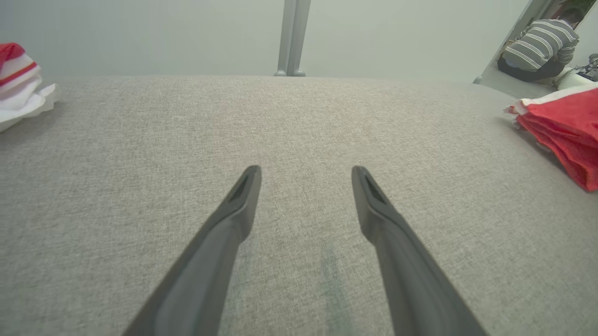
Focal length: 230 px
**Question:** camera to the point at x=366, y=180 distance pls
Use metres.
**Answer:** The depth is 0.099 m.

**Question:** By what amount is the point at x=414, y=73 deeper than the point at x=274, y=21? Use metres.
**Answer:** Looks like 0.317 m.

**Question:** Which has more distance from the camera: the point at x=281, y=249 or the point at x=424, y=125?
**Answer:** The point at x=424, y=125 is further away.

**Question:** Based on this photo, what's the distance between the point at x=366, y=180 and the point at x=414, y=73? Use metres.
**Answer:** Roughly 0.915 m in a straight line.

